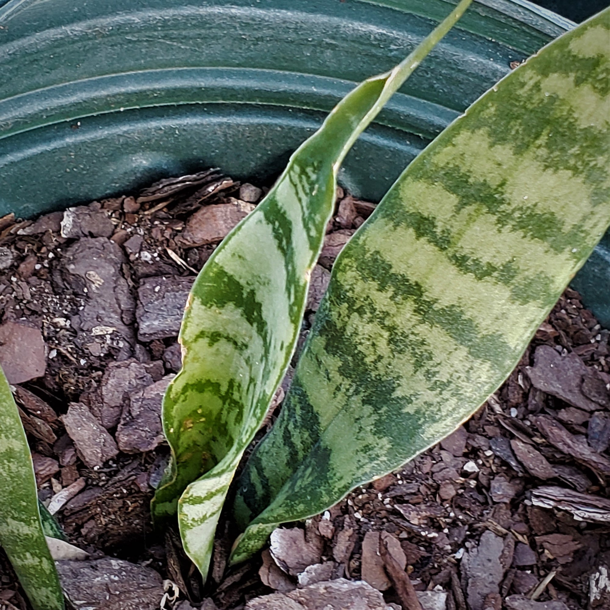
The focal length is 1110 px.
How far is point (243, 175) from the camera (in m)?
0.457
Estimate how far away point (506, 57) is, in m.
0.400
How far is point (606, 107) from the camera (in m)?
0.265
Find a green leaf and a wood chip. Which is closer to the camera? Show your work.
Green leaf: pixel (50, 524), depth ≈ 34.6 cm
Wood chip: pixel (213, 223), depth ≈ 44.4 cm
Compare the depths: 34.6 < 44.4
Closer: green leaf
